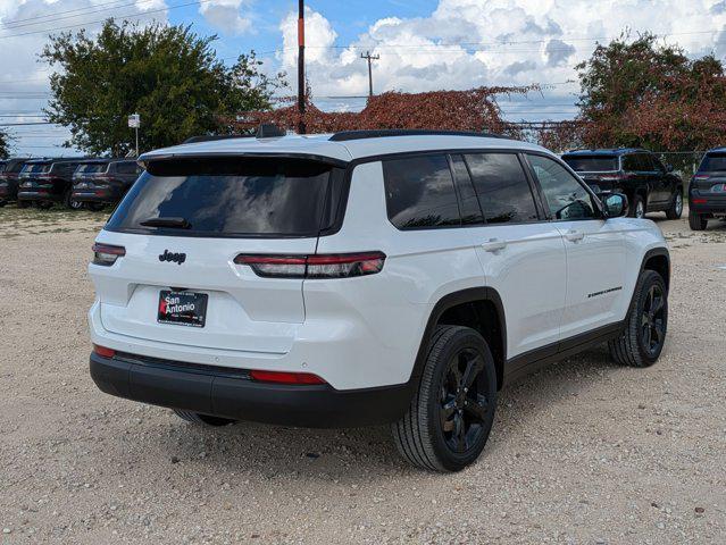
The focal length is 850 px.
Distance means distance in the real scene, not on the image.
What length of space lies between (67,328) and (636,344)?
5.19 metres

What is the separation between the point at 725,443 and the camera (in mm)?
4742

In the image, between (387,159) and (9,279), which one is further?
(9,279)

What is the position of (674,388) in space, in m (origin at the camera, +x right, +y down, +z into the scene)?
(2.14, 0.80, 5.86)

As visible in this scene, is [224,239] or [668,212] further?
[668,212]

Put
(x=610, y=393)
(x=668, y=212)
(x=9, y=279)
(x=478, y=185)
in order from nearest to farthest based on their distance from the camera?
(x=478, y=185)
(x=610, y=393)
(x=9, y=279)
(x=668, y=212)

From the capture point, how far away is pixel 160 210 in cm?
421

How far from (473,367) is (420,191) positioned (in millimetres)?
964

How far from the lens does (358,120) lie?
28.1 meters

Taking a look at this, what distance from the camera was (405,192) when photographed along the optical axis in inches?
165

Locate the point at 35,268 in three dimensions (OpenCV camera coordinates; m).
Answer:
(-4.91, -0.06, 12.78)

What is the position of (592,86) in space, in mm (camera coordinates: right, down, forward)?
(8917, -7217, 33125)

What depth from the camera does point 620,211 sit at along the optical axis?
604 cm

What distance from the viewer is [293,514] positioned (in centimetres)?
395

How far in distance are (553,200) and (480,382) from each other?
148 cm

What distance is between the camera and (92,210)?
2725cm

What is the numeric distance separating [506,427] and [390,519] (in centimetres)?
144

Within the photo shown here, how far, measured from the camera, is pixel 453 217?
4445 millimetres

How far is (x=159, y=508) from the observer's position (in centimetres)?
403

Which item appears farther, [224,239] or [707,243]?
[707,243]

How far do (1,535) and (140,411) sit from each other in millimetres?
1794

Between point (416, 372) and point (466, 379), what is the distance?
0.48 metres

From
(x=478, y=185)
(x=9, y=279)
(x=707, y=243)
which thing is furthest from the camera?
(x=707, y=243)
